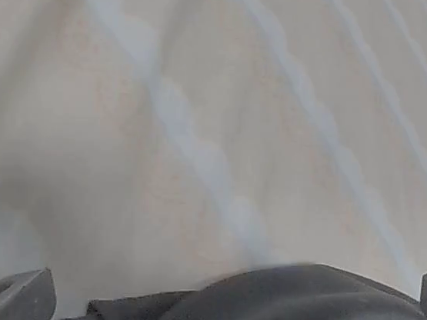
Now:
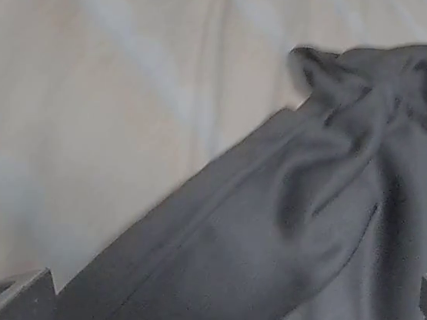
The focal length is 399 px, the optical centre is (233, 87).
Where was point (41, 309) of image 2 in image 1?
on the gripper
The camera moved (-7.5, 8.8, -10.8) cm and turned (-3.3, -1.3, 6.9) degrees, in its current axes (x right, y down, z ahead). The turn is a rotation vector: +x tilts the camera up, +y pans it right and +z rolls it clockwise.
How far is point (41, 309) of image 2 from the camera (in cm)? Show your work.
Match in image 1: it moves with the camera, so can't triangulate
Depth ~ 8.6 cm
